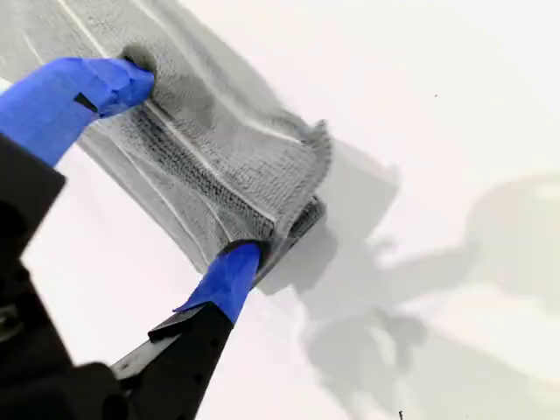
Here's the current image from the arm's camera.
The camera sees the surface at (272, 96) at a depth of seventeen centimetres.
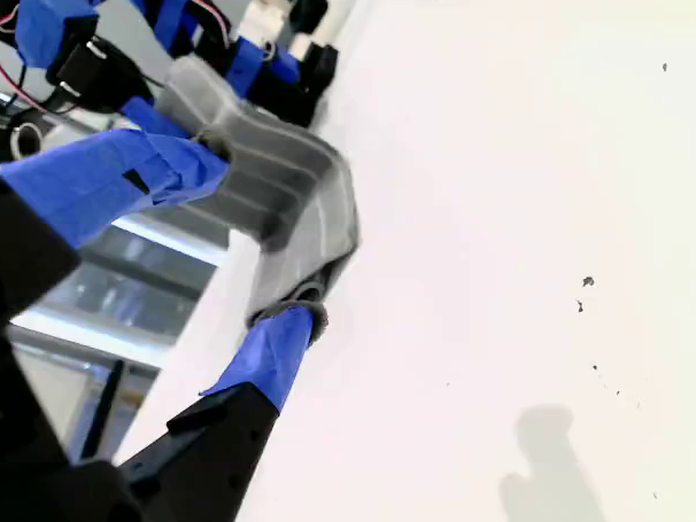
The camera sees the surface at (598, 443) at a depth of thirteen centimetres.
